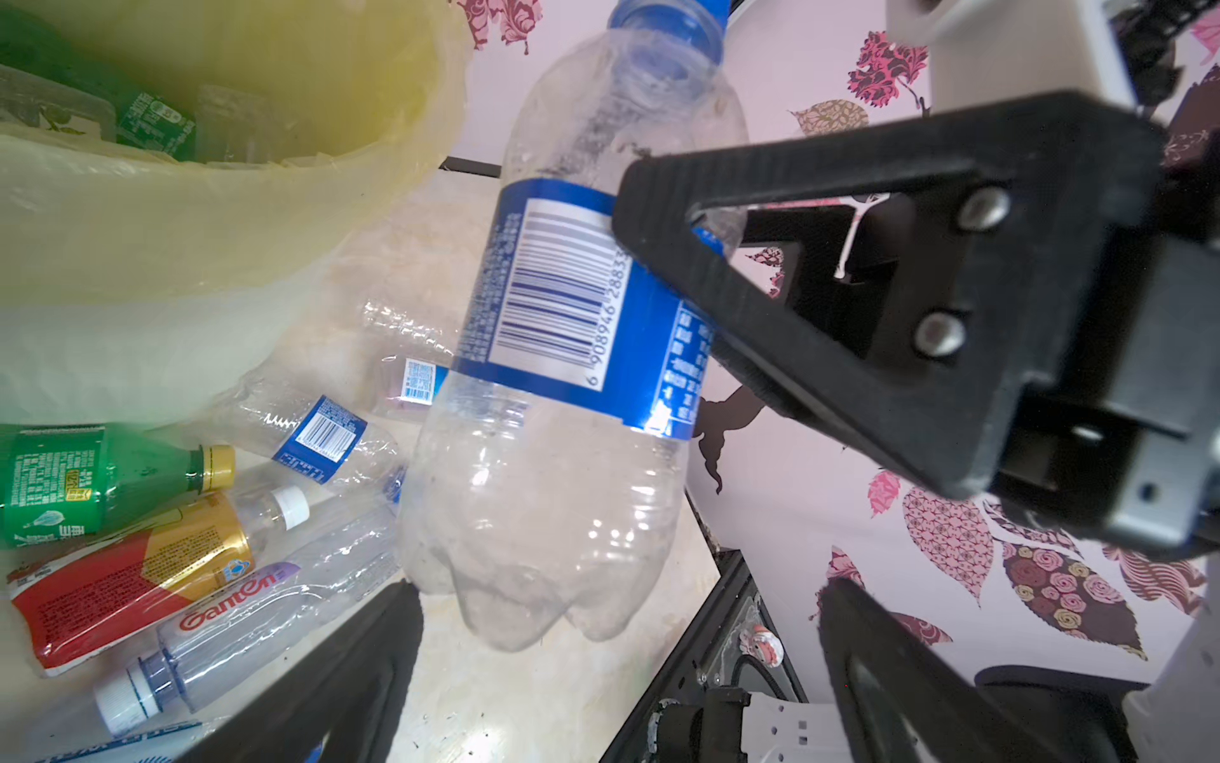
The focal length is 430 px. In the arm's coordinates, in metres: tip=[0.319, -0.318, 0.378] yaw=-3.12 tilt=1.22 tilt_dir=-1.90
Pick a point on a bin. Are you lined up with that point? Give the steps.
Bin: at (197, 217)
Spot straight below the gripper: (274, 667)
Offset right in the picture ≈ -0.110 m
Offset up in the picture ≈ 0.100 m
Picture right, in the arm's axes = (cos(yaw), sin(yaw)) = (cos(-3.12), sin(-3.12)) = (-1.000, -0.022)
Picture up, in the arm's axes = (-sin(yaw), cos(yaw)) = (0.022, -1.000)
Move = offset right * picture right + offset up * picture up = -0.110 * (-1.000, -0.022) + 0.100 * (0.022, -1.000) = (0.112, -0.098) m
Goal = tip + move = (0.319, -0.318) + (0.112, -0.098) = (0.431, -0.416) m
Distance to move = sqrt(0.112^2 + (-0.098)^2) = 0.149 m
Lined up (within 0.02 m)? 0.149 >= 0.02, so no
